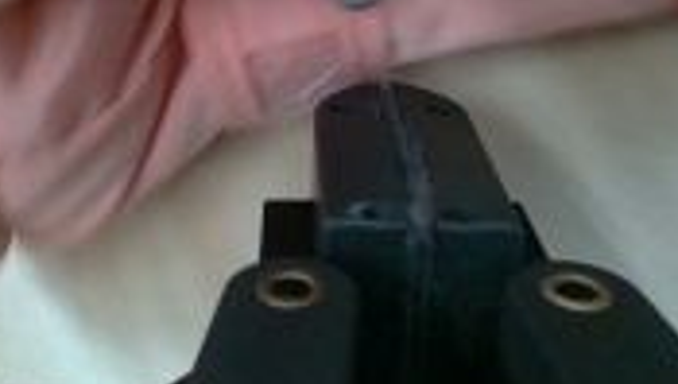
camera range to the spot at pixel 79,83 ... 10.9 centimetres.
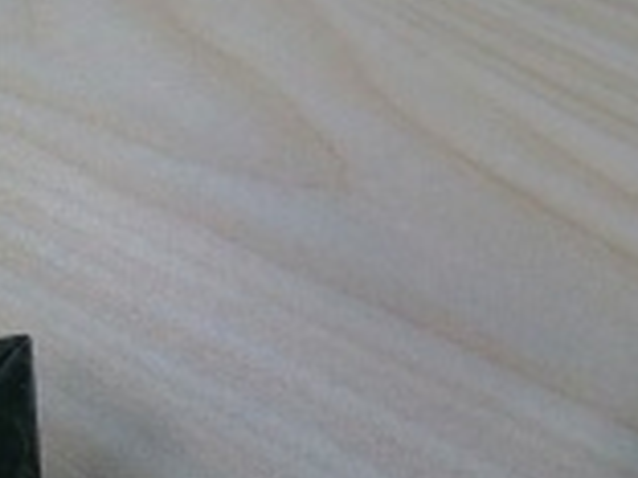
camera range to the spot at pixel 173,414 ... 10.8 centimetres.
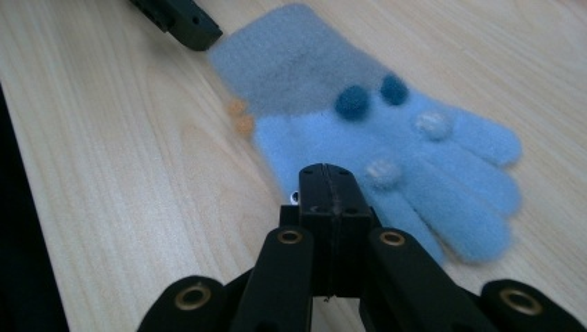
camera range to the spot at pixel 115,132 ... 13.8 centimetres.
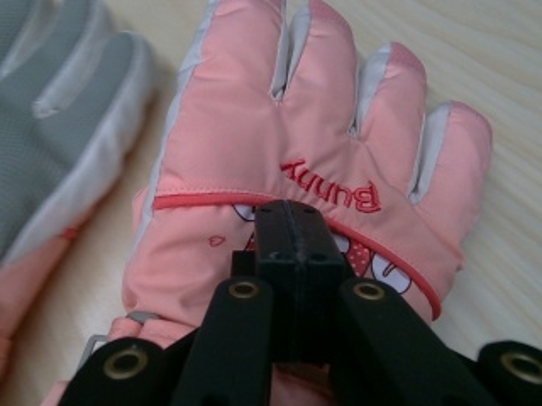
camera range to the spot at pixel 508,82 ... 16.7 centimetres.
